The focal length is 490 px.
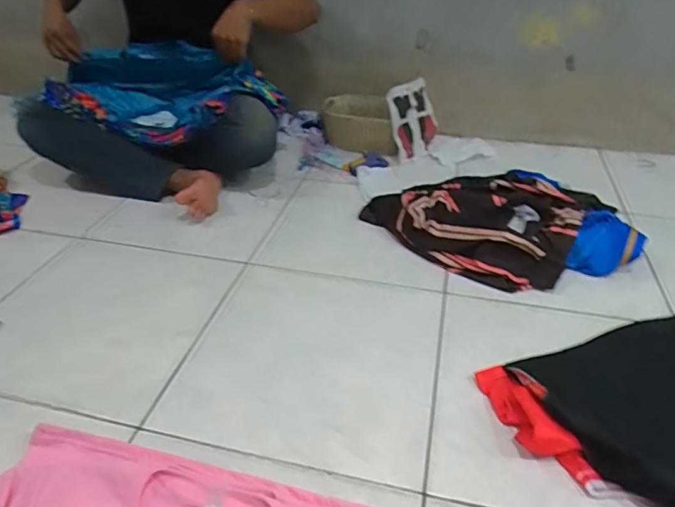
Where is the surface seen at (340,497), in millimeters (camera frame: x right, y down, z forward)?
(3, 299, 603)

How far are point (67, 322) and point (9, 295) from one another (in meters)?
0.163

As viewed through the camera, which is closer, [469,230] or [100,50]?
[469,230]

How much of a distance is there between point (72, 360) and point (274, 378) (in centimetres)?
35.7

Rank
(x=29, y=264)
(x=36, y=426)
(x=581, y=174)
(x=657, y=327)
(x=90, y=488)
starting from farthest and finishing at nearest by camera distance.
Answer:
(x=581, y=174)
(x=29, y=264)
(x=657, y=327)
(x=36, y=426)
(x=90, y=488)

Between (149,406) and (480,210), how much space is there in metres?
0.758

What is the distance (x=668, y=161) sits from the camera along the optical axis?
5.076ft

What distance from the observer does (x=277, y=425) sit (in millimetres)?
684

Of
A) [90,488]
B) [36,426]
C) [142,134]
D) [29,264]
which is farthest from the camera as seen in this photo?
[142,134]

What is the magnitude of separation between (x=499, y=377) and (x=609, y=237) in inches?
18.25

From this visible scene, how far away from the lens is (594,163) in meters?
1.481

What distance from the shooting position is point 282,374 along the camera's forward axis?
0.754 m

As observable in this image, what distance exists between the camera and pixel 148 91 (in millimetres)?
1366

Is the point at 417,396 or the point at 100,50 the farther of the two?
the point at 100,50

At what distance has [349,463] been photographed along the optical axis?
647 millimetres

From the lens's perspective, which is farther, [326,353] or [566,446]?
[326,353]

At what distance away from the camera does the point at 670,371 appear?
70.2cm

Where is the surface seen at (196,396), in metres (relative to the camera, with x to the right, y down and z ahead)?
(-0.211, 0.214, 0.736)

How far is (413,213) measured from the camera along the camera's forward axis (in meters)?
1.094

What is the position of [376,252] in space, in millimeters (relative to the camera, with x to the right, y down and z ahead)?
(85, -3, 1062)

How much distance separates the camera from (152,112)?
136.1cm

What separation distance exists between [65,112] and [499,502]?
1.173 meters

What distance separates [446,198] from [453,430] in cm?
57.6
